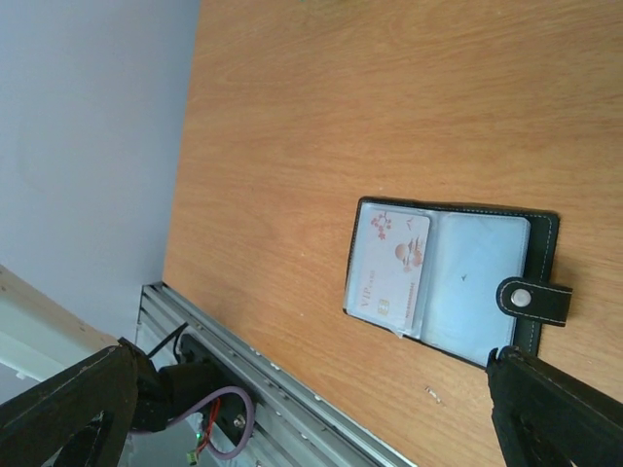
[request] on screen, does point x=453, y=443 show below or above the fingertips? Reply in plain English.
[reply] Point x=453, y=443 appears below the fingertips in the picture.
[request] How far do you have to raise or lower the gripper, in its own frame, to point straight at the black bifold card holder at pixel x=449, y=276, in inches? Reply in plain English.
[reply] The gripper should go 2.8 in down.
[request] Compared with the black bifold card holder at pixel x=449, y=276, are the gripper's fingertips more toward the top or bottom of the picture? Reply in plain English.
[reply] The gripper's fingertips are nearer the bottom of the picture than the black bifold card holder at pixel x=449, y=276.
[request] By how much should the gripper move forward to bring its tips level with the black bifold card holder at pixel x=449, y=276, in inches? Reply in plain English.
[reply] Approx. 6.0 in.
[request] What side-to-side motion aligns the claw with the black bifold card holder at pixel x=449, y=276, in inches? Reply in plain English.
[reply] Maybe 3.7 in to the right.
